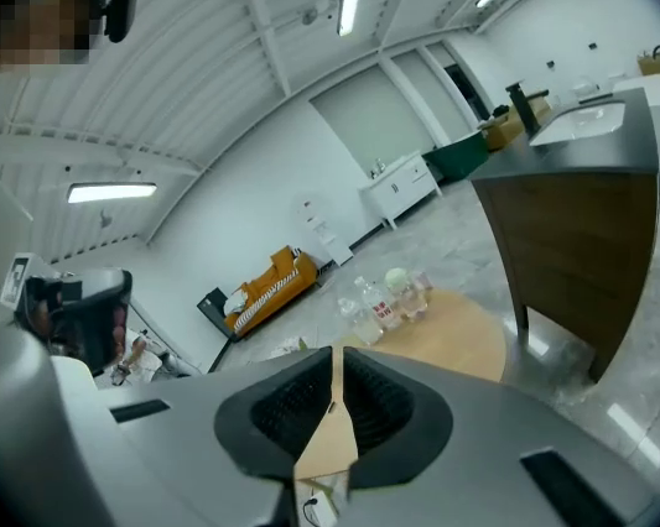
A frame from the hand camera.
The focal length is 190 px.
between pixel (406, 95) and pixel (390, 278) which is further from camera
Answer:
pixel (406, 95)
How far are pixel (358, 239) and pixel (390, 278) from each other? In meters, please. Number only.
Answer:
2.7
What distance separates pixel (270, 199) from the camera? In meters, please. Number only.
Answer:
3.0
